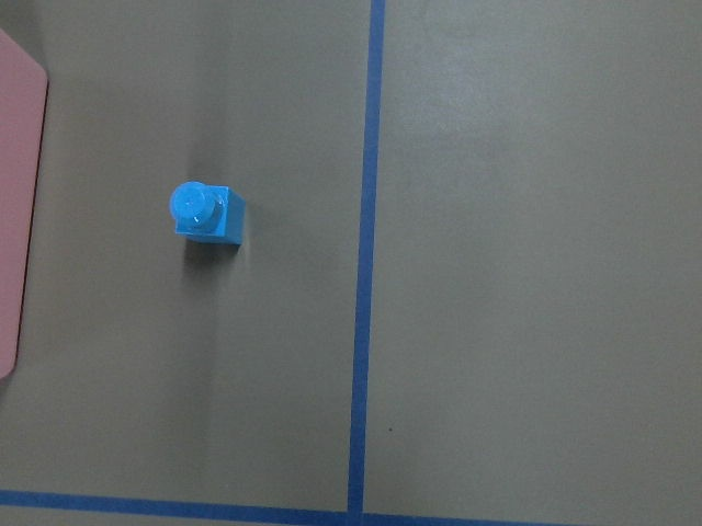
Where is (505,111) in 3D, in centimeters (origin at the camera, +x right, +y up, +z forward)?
(10.4, 10.2, 34.5)

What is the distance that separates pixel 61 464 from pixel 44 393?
48 mm

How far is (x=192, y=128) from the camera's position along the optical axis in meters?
0.358

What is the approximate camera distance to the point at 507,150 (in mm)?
342

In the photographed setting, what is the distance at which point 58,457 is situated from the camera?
1.104ft

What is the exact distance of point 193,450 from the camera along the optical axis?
0.332 metres

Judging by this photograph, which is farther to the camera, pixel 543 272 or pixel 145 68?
pixel 145 68

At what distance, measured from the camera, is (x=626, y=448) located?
1.038ft

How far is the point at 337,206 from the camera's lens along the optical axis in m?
0.345

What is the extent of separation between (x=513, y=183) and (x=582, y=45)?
4.28 inches

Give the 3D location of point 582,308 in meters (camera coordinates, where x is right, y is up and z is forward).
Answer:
(0.149, -0.031, 0.328)

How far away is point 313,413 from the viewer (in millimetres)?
330

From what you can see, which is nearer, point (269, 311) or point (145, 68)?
point (269, 311)

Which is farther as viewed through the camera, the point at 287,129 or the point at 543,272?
the point at 287,129

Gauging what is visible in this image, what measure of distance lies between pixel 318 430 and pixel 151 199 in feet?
0.637

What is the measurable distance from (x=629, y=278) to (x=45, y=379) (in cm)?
39.3

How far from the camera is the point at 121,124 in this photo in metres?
0.361

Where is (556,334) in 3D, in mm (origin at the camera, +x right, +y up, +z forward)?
(132, -47, 327)

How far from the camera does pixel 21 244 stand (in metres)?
0.343

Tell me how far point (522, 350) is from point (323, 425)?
0.138 metres

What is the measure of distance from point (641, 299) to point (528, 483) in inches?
5.43
